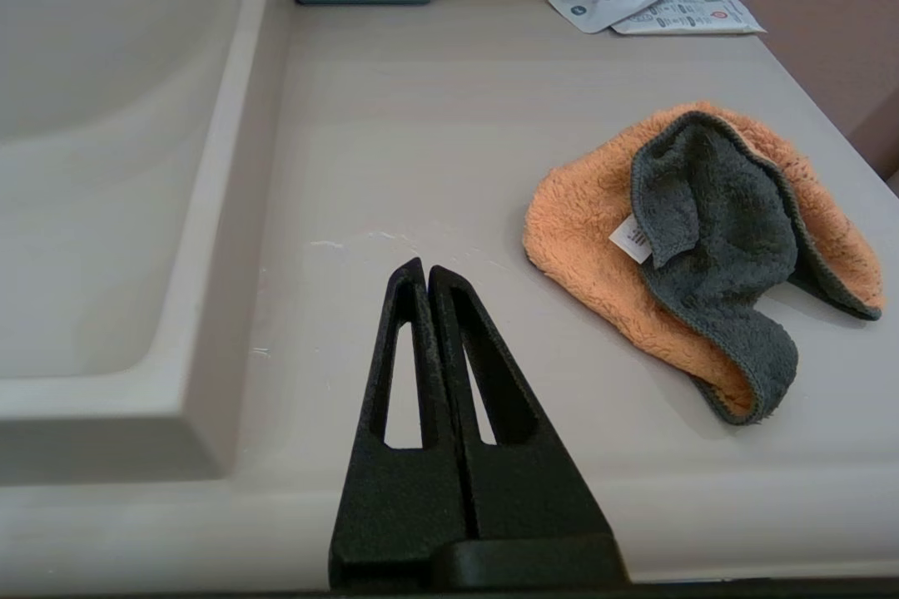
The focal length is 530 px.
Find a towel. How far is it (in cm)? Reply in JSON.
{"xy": [747, 227], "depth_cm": 24.6}
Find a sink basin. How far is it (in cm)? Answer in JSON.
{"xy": [55, 123], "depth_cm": 39.0}
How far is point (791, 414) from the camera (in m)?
0.228
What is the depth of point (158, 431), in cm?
18.7
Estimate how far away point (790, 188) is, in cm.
24.4
